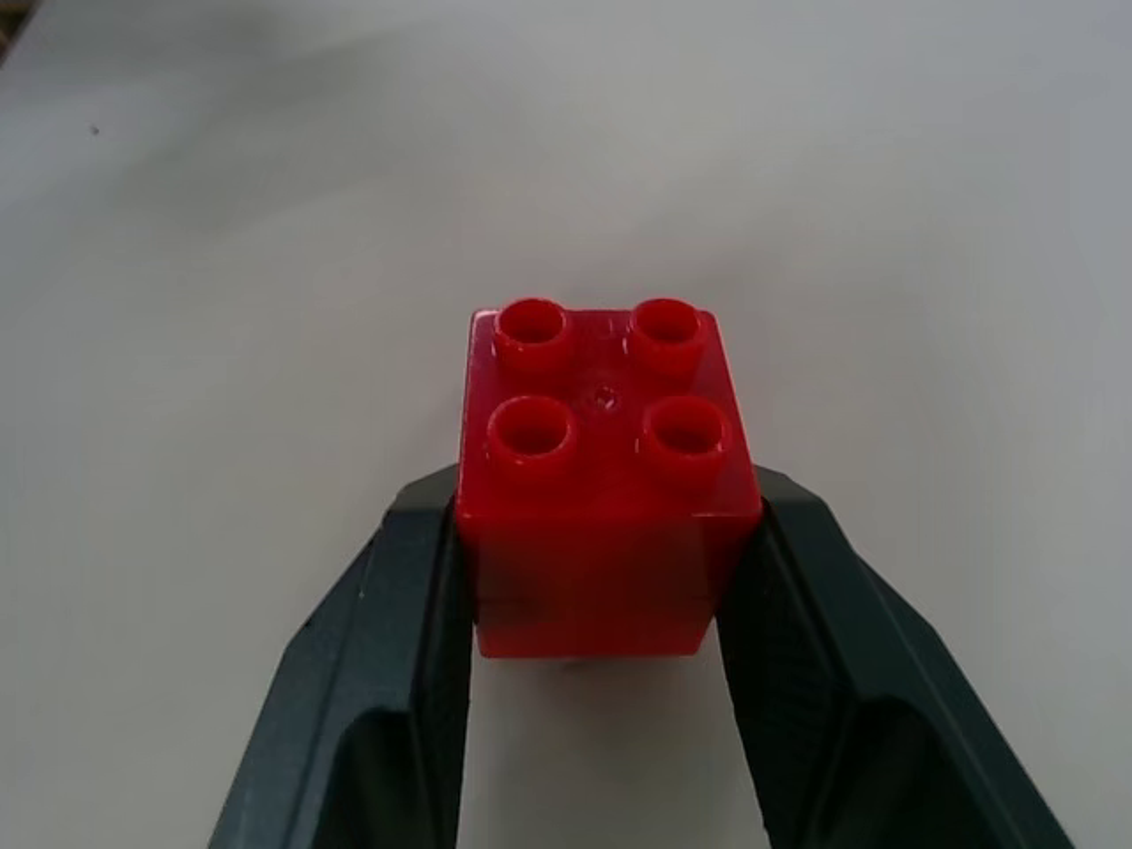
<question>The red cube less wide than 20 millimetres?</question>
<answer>no</answer>
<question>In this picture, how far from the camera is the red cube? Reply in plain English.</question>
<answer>The camera's distance to the red cube comes out to 72 millimetres.</answer>
